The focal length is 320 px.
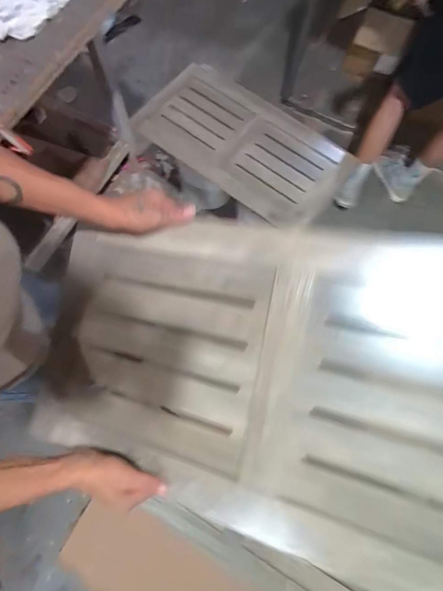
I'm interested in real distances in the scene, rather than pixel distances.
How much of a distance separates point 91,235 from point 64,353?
0.227 metres

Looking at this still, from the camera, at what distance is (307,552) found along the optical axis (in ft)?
1.280

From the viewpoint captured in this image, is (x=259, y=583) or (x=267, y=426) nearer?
(x=267, y=426)

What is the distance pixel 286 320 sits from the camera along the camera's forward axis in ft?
1.408

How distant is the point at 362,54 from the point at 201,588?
240.8cm

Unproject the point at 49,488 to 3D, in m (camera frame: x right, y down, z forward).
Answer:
(-0.217, 0.240, 0.398)

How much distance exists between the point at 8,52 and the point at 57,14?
0.502 ft

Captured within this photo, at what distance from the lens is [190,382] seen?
46.1 centimetres

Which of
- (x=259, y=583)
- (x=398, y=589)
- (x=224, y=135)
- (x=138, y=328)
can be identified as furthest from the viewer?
(x=224, y=135)

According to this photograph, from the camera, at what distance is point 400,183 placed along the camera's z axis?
4.806 feet

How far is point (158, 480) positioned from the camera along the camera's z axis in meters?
0.448

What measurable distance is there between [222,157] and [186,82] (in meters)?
0.350

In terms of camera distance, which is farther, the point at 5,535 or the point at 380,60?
the point at 380,60

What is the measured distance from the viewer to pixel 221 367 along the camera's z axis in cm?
44.6

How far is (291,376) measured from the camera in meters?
0.422

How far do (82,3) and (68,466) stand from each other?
1.006 meters

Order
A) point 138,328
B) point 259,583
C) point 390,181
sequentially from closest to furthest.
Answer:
point 138,328
point 259,583
point 390,181

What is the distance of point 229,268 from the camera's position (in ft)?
1.471

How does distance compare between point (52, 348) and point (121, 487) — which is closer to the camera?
point (121, 487)

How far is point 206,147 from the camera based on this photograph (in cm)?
112.8

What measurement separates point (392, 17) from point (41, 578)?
2.698m

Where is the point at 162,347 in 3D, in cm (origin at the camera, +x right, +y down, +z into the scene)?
(-9.0, 7.6, 47.8)

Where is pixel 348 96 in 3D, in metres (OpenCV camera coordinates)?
(0.697, -1.106, 1.733)
